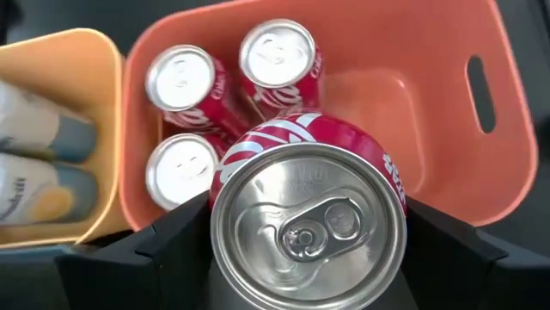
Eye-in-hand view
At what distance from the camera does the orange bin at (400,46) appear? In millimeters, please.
261 millimeters
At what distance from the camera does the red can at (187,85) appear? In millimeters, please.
208 millimeters
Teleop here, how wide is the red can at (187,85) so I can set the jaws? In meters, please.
0.059 meters
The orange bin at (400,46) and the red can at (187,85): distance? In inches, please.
7.8 inches
